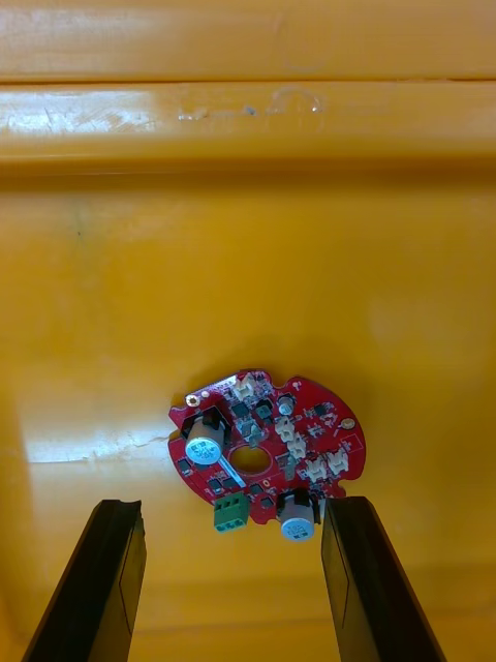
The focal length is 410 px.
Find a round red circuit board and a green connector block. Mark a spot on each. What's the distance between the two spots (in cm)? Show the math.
Round red circuit board: pixel (322, 440), depth ~ 18.4 cm
Green connector block: pixel (233, 511), depth ~ 19.6 cm
Difference in the image plane ~ 5.6 cm
Depth difference = 19.6 - 18.4 = 1.2 cm
Distance = sqrt(difference in the image plane**2 + depth difference**2) = sqrt(5.6**2 + 1.2**2) = 5.7 cm
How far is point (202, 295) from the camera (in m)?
0.170
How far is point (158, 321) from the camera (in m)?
0.173
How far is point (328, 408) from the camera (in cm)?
17.6
